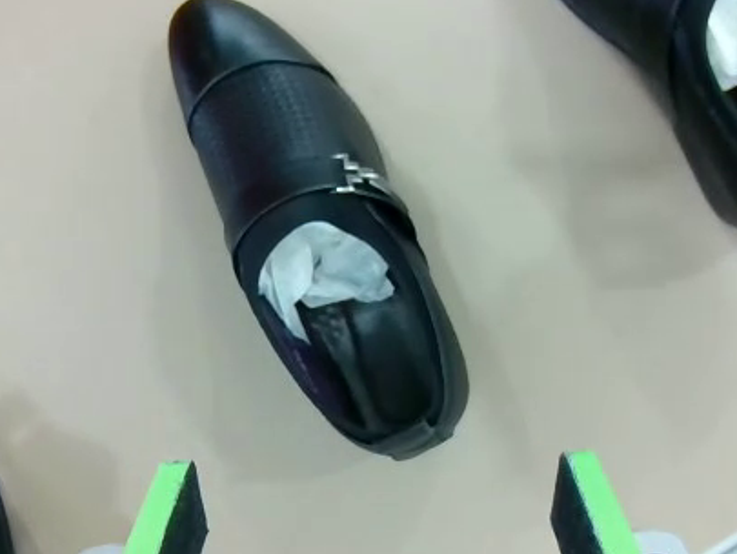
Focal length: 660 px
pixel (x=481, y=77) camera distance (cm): 36
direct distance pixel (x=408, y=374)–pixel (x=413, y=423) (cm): 3
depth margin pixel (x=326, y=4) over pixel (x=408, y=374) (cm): 7
